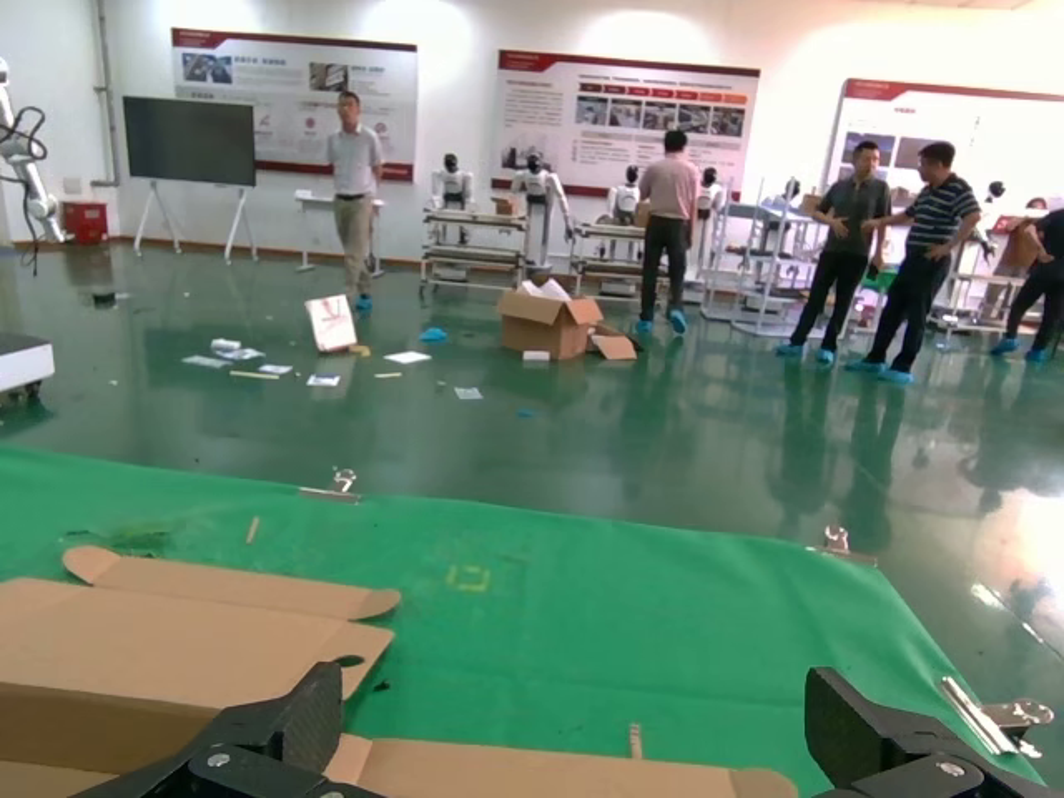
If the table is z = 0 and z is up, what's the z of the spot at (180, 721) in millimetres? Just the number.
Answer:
37
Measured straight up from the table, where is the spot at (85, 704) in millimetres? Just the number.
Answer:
39
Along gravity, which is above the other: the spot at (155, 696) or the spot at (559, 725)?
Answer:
spot at (155, 696)
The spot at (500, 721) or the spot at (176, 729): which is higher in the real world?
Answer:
spot at (176, 729)
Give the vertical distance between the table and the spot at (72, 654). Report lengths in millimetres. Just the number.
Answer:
35
